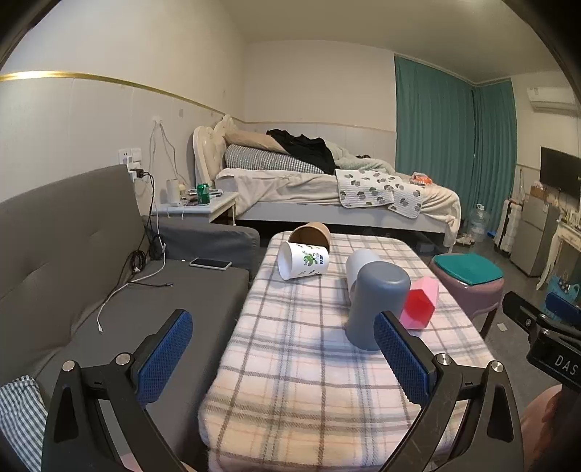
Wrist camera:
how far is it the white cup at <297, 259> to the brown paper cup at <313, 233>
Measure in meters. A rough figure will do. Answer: Looks like 0.10 m.
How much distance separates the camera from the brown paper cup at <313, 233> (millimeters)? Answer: The camera is 458 mm from the brown paper cup at <313, 233>.
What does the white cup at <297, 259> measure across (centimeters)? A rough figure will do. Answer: 6 cm, roughly.
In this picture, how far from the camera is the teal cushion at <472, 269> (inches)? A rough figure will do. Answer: The depth is 21 in.
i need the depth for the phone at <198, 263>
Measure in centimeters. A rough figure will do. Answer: Roughly 88 cm from the viewpoint.
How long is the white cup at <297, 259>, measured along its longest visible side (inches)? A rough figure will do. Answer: It's about 4 in long.
